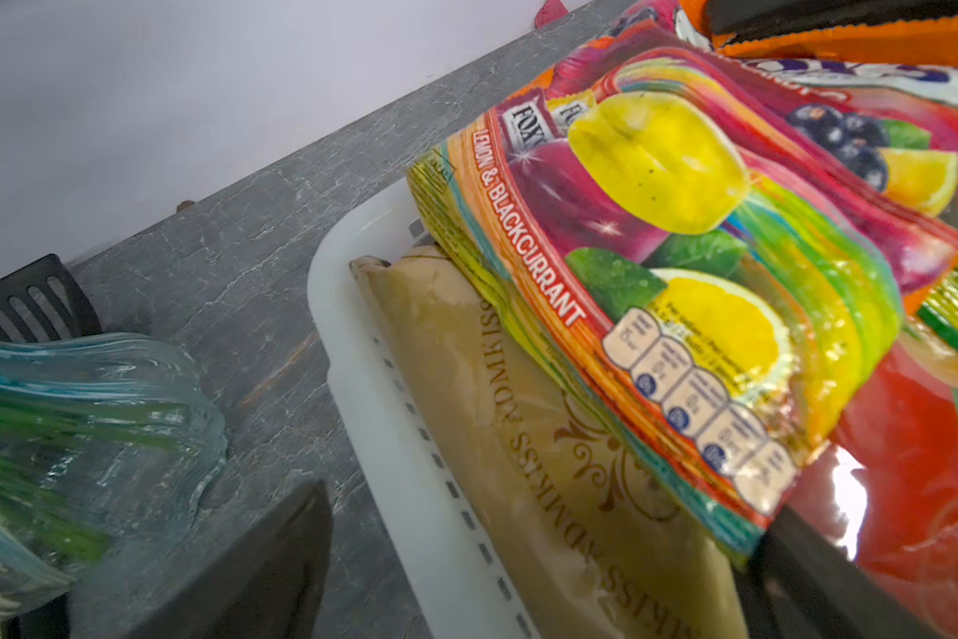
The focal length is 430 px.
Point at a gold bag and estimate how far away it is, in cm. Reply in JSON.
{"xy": [533, 444], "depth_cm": 12.1}
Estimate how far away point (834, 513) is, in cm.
10.1
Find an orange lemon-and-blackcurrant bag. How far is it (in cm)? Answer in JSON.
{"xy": [668, 252], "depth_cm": 9.5}
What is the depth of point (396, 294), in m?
0.148
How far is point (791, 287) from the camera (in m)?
0.085
